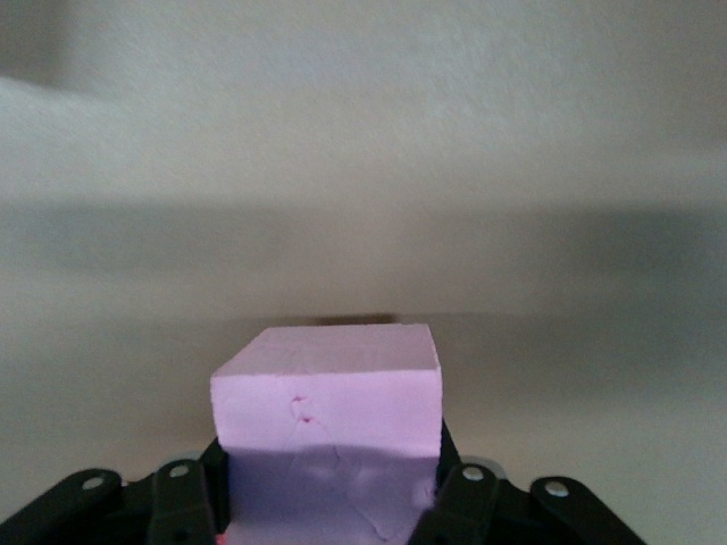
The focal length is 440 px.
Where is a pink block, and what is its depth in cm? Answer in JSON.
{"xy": [329, 411], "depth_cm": 11.1}
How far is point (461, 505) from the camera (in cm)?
9.8
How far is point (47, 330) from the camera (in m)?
0.194
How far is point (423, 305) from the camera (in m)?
0.200
